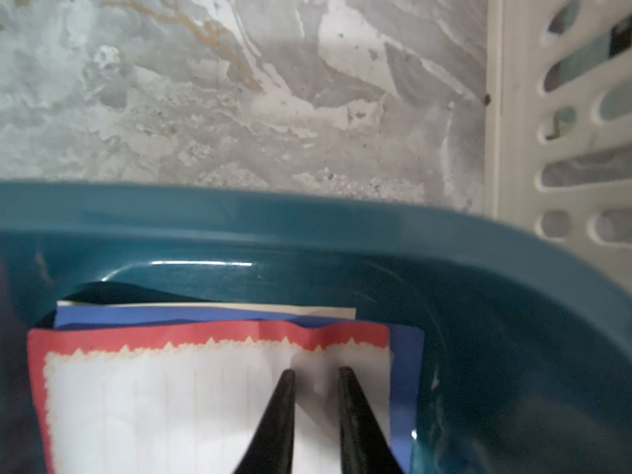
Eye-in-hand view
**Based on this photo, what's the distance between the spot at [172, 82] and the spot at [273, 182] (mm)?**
That's roughly 50 mm.

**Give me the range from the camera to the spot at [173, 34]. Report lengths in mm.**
96 mm.

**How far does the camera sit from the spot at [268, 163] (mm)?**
The camera is 98 mm from the spot at [268, 163].

